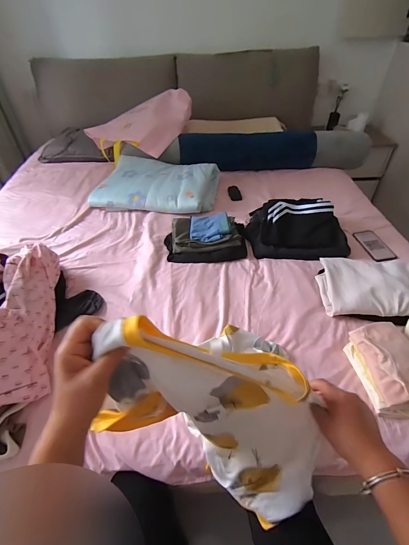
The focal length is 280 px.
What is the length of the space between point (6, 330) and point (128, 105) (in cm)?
225.9

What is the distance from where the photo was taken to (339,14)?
70.77 inches

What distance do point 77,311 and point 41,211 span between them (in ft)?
2.27

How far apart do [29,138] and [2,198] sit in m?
0.91

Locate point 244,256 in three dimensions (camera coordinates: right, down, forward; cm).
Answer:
(13.8, -5.4, 97.6)

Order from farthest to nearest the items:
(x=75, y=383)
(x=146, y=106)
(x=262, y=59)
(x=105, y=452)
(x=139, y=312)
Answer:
(x=262, y=59) > (x=146, y=106) > (x=139, y=312) > (x=105, y=452) > (x=75, y=383)

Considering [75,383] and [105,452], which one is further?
[105,452]

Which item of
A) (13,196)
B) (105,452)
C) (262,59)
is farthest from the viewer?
(262,59)

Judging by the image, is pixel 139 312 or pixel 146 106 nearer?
pixel 139 312

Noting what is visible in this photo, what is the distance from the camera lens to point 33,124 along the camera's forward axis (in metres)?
1.97

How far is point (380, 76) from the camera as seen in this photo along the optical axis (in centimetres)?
181.8

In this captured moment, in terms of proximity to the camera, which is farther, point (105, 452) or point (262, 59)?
point (262, 59)

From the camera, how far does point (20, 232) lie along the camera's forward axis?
1.11 meters

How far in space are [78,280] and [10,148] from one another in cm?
148.1

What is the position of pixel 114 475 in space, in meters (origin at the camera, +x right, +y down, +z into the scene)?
(-0.187, 0.422, 0.585)

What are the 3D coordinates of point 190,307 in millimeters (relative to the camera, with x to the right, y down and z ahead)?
(-39, 100, 806)

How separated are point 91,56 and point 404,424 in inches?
102.92

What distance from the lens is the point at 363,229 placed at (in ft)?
3.51

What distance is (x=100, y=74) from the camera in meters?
2.03

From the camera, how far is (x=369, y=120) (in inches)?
77.88

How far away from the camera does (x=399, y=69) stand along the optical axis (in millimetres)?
1710

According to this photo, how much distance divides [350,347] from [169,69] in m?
2.43

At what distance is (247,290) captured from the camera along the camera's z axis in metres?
0.85
